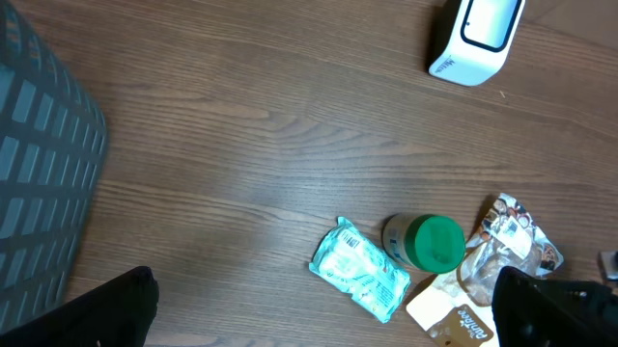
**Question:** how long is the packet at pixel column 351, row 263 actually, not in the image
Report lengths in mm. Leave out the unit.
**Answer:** 121

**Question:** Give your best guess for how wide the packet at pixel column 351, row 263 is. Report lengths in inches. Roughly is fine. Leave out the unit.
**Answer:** 3

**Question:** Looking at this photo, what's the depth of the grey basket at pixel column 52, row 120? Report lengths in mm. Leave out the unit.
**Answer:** 240

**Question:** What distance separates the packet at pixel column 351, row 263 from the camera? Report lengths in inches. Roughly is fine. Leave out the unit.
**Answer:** 15

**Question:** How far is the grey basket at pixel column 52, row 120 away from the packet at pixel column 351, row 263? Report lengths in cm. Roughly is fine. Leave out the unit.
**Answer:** 33

